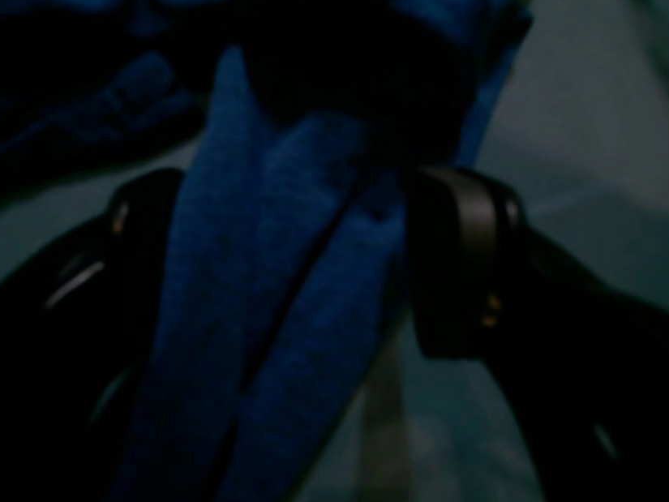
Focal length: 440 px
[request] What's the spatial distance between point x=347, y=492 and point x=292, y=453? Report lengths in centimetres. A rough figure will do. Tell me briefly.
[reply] Around 3 cm, point to point.
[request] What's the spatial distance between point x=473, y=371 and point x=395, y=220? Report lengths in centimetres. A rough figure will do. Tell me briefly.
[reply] Around 6 cm, point to point.
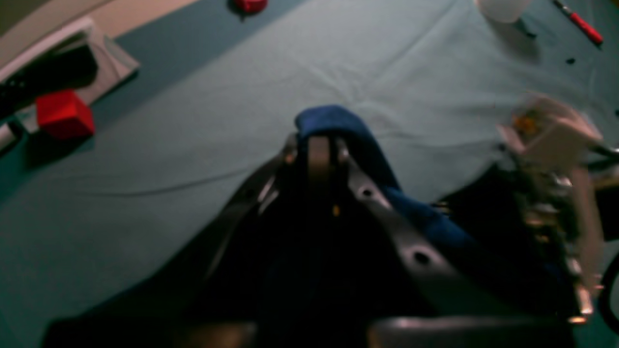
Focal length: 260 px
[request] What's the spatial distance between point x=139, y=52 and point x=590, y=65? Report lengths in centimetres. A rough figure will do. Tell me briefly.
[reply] Around 64 cm, point to point.
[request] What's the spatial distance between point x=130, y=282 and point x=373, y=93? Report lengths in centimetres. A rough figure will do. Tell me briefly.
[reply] Around 30 cm, point to point.
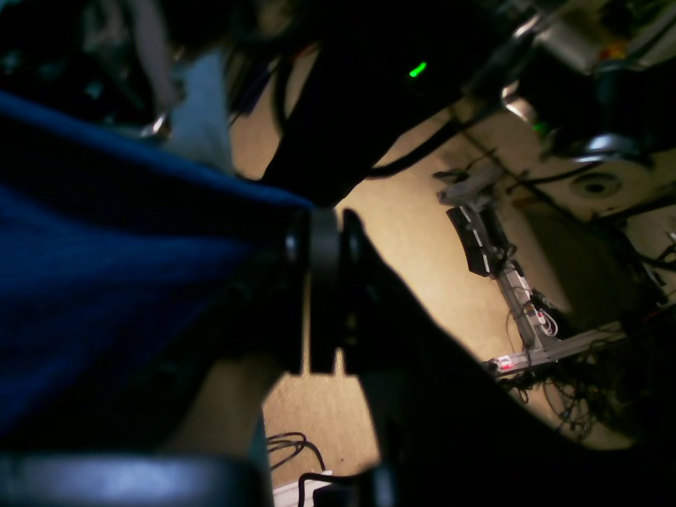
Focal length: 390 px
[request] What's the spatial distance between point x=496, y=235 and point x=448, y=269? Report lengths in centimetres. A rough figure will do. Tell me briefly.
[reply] Around 50 cm, point to point.
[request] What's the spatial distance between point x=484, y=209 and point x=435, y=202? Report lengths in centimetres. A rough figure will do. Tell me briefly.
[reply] Around 37 cm, point to point.
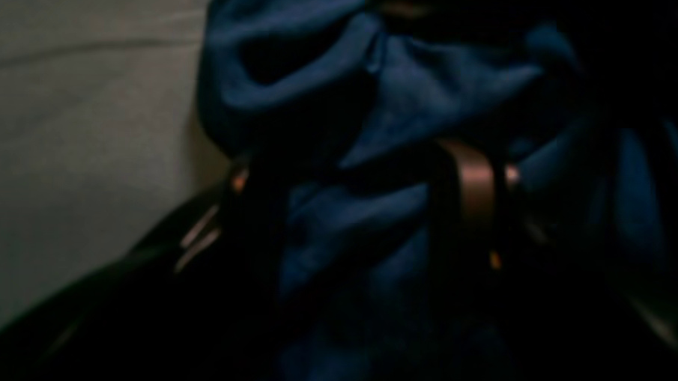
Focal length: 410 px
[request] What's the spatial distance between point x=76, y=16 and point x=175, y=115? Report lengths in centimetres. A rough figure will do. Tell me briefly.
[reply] Around 5 cm, point to point.
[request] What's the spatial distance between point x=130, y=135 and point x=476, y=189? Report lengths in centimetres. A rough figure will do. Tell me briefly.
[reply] Around 11 cm, point to point.
